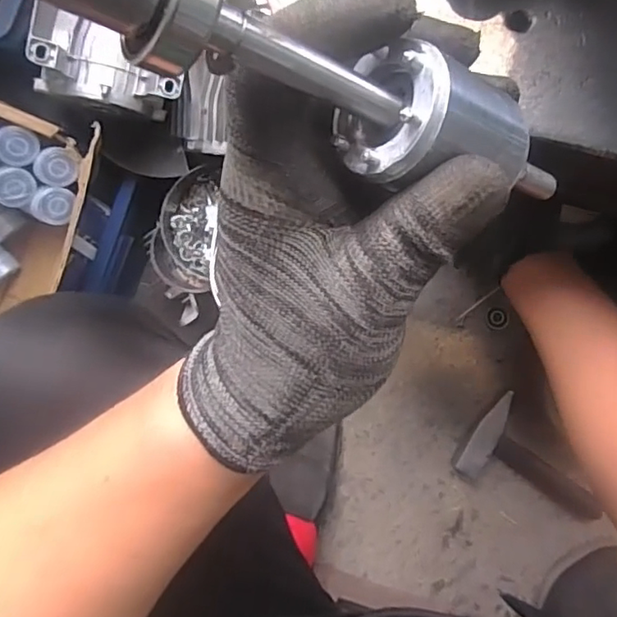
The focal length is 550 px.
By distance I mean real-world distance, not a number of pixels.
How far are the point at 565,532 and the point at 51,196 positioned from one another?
720mm

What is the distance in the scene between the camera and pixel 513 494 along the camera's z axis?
2.400 ft

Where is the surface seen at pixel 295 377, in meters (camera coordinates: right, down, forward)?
(-0.003, 0.020, 0.182)

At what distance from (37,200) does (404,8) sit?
47.5cm

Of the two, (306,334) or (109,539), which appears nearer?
(306,334)

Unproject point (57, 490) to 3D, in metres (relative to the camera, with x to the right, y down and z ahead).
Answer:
(-0.095, 0.068, 0.239)

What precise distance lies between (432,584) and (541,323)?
47.2 cm

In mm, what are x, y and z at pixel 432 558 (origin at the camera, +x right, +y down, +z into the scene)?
(166, 314, 745)

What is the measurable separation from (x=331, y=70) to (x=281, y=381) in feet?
0.322

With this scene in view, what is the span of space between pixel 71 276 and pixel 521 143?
1.819 feet

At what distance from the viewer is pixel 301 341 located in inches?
6.85

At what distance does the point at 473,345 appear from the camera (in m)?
0.726

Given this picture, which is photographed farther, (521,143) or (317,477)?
(317,477)

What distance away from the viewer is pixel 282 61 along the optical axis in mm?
137

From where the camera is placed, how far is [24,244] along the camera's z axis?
24.11 inches

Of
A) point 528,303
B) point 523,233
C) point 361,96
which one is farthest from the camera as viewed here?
point 523,233

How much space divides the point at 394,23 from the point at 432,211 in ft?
0.179

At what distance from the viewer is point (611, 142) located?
281 mm

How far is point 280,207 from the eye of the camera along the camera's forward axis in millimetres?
165

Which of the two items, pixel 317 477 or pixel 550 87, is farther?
pixel 317 477

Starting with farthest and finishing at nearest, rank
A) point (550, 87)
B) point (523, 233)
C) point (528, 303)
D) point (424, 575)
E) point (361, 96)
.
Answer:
point (424, 575), point (523, 233), point (528, 303), point (550, 87), point (361, 96)

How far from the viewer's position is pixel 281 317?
0.173 meters

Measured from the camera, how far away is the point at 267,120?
0.154m
